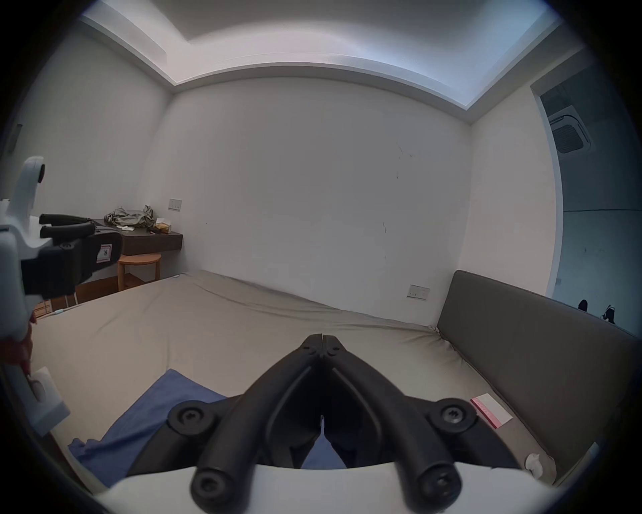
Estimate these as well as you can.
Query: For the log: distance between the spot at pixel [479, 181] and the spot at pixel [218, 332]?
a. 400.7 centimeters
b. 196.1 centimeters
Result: b
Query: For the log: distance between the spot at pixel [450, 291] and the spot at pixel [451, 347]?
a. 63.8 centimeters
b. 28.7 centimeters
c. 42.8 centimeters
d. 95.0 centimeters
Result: c
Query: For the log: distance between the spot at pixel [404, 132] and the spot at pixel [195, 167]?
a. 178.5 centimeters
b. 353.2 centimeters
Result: a
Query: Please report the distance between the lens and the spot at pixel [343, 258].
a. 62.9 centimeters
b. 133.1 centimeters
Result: b
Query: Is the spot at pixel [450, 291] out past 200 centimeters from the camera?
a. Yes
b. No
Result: b
